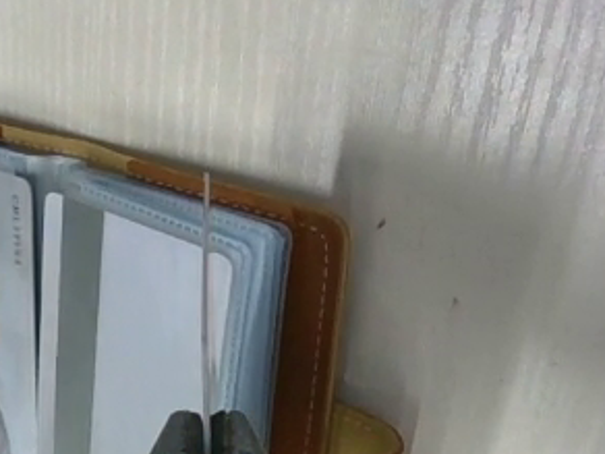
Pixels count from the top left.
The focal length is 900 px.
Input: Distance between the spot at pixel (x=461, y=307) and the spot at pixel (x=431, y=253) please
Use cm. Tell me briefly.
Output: Straight line: 1.2 centimeters.
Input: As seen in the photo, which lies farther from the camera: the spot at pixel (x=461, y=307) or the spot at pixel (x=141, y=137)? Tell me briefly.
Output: The spot at pixel (x=141, y=137) is further.
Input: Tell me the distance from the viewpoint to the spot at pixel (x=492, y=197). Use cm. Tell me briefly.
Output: Estimated at 16.6 centimeters.
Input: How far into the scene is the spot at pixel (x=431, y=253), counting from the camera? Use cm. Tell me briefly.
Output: It's about 17.4 centimeters away.
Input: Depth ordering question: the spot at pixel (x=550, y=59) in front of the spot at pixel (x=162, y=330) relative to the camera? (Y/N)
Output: Y
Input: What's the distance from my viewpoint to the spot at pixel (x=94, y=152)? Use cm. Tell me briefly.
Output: Approximately 21.2 centimeters.
